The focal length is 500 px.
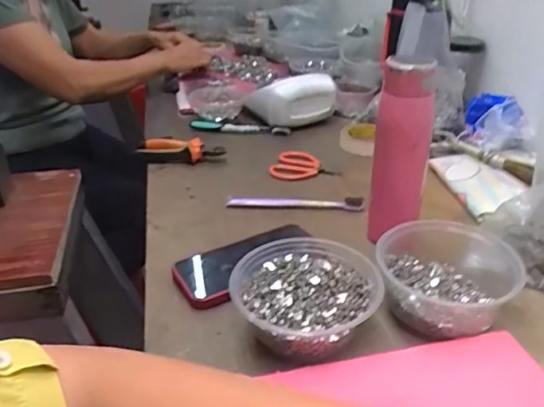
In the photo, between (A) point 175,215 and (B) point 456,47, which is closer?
(A) point 175,215

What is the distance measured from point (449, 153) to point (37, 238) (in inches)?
25.21

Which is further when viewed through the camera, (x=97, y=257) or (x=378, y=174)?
(x=97, y=257)

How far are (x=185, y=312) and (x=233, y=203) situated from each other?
0.210 metres

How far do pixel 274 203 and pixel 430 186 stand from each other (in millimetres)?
246

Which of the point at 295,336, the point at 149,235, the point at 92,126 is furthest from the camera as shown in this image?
the point at 92,126

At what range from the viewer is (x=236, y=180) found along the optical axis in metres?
0.784

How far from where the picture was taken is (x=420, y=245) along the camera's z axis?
0.586m

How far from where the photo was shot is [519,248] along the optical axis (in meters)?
0.558

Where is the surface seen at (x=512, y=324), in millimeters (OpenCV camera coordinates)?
(235, 119, 474)

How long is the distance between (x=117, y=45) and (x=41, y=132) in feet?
1.223

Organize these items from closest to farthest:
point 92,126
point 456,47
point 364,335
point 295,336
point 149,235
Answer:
point 295,336
point 364,335
point 149,235
point 456,47
point 92,126

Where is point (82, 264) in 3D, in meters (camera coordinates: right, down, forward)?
(-0.347, 0.112, 0.927)

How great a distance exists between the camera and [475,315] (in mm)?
466

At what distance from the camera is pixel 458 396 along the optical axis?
1.392 ft

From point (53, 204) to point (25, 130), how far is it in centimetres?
43.8

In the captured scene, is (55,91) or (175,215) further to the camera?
(55,91)

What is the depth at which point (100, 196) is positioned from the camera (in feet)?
3.640

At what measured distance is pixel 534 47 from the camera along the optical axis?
31.34 inches

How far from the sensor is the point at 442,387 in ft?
1.407

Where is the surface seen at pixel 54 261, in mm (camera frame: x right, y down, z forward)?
(-276, 75, 645)

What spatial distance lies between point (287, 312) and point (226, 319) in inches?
2.99

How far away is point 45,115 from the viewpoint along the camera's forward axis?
1.134m
